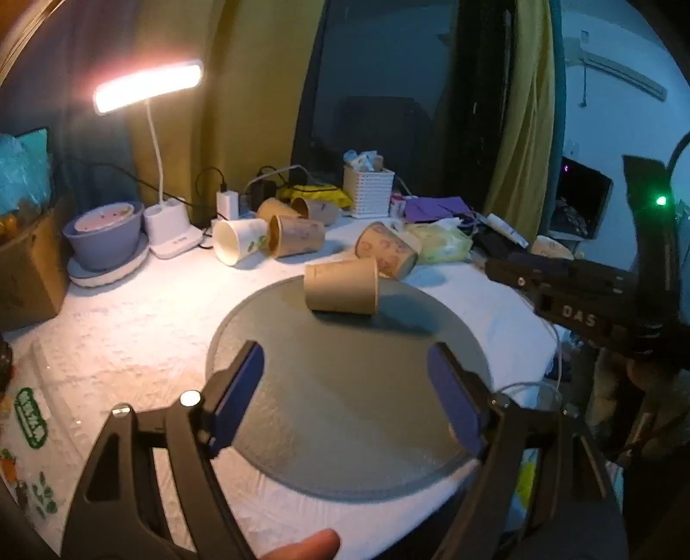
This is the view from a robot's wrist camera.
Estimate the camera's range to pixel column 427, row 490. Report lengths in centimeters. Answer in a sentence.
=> The distance between the lens and pixel column 427, row 490 is 15.4 centimeters.
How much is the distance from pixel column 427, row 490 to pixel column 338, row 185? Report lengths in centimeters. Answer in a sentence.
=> The distance separating pixel column 427, row 490 and pixel column 338, row 185 is roughly 72.4 centimeters.
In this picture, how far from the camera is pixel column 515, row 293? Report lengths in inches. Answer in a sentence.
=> From the lens, pixel column 515, row 293 is about 16.3 inches away.
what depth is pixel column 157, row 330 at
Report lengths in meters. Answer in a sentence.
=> In camera coordinates, pixel column 157, row 330 has a depth of 0.256 meters.
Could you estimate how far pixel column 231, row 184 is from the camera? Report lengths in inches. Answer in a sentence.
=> Pixel column 231, row 184 appears at a camera distance of 19.0 inches.
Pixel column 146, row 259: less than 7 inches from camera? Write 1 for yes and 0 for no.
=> 0
